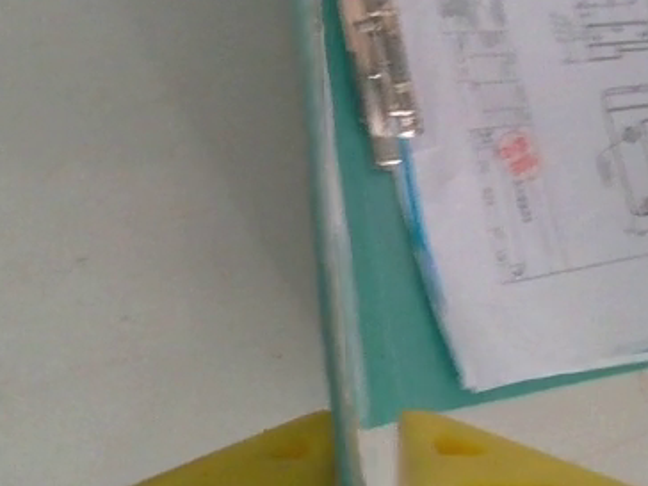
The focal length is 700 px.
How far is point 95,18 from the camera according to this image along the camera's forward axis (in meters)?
0.291

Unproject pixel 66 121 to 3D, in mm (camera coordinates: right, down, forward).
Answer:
(-103, -49, 282)

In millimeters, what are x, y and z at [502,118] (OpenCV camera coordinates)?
(84, -58, 320)

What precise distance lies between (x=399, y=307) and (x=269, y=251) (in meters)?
0.059

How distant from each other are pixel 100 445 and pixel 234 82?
152 mm

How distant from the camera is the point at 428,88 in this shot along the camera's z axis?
0.315 metres

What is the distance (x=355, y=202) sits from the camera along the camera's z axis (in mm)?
300

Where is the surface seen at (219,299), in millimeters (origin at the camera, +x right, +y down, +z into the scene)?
(-41, 22, 282)

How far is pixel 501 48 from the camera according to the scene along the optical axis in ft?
1.072

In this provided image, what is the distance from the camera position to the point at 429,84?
316 millimetres

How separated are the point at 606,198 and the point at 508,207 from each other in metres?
0.052

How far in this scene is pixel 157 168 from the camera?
28.6cm

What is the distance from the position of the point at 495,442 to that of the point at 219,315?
208 millimetres

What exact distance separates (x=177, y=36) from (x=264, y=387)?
0.151 m

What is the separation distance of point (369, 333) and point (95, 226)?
0.117 m

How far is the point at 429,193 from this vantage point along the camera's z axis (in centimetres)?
30.6

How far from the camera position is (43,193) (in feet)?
0.904

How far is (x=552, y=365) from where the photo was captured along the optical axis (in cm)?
30.5
